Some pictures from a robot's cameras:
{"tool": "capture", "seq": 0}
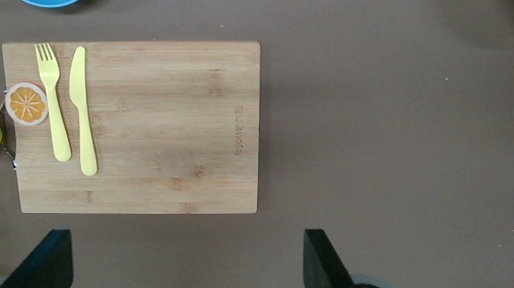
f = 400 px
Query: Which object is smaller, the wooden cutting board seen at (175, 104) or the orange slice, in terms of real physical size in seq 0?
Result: orange slice
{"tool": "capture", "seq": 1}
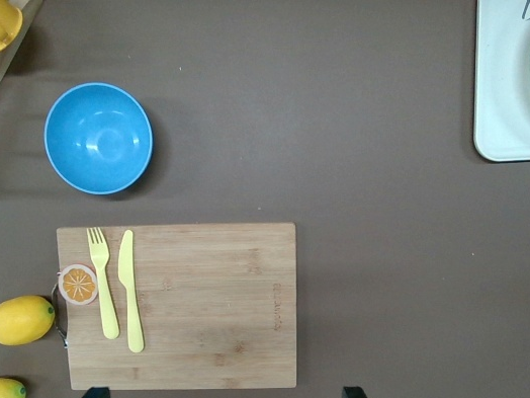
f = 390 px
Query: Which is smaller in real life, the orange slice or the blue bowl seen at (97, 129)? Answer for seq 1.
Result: orange slice
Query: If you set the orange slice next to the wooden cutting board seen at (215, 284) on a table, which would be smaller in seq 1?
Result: orange slice
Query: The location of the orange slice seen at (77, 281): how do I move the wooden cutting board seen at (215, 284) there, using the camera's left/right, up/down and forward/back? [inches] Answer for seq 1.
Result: 7.6 to the left, 0.2 up, 0.1 back
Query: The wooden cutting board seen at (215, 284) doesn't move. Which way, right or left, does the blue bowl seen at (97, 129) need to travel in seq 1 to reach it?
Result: right
